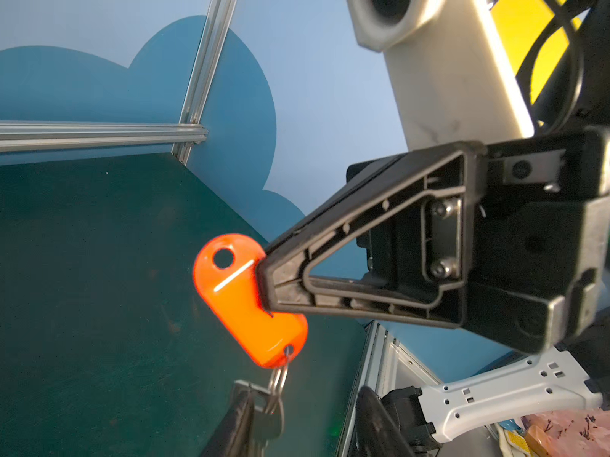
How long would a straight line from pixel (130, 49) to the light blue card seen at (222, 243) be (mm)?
not visible
